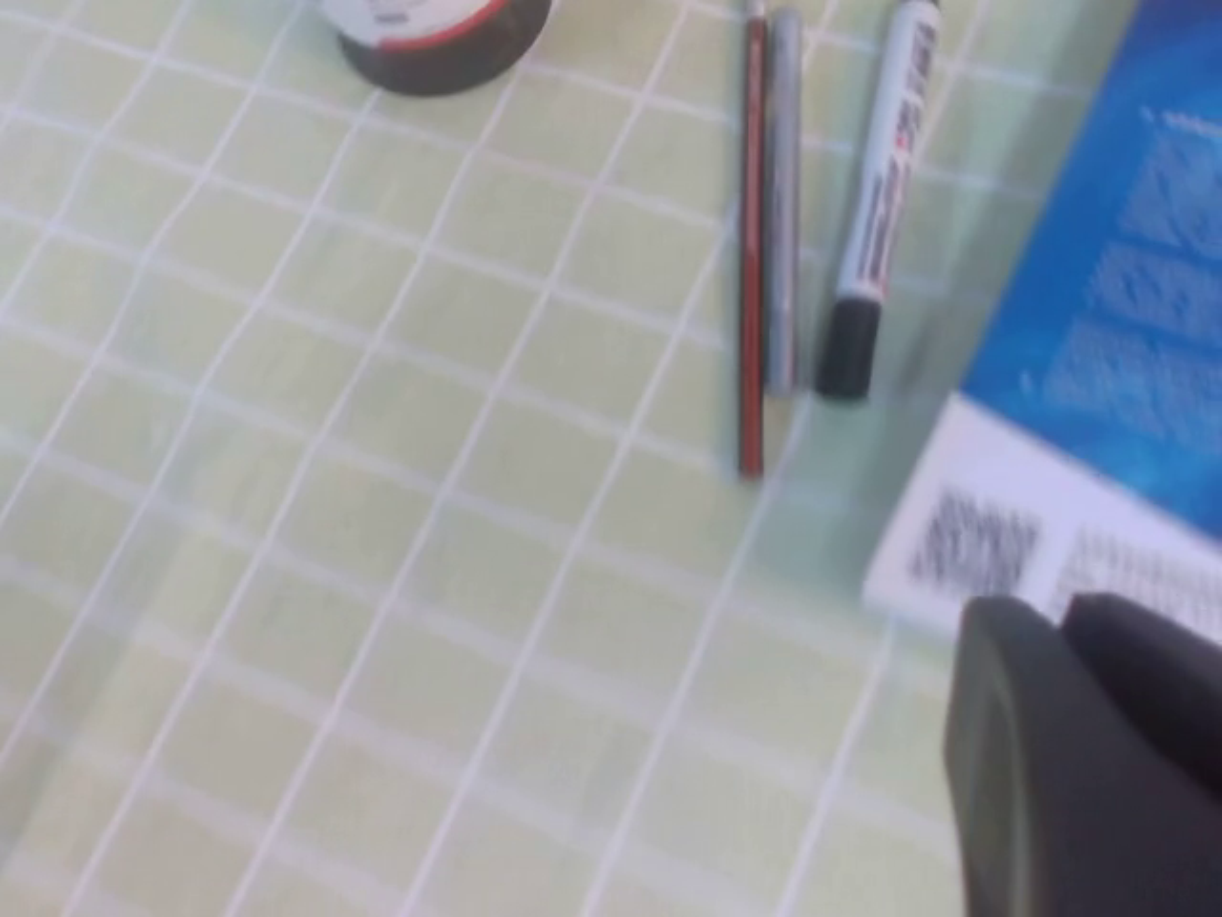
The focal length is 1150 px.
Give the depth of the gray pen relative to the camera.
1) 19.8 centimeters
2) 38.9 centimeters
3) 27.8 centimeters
2

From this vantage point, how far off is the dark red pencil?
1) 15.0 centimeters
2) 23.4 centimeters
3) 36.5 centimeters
3

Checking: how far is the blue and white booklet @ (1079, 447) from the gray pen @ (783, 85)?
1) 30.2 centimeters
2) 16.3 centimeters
2

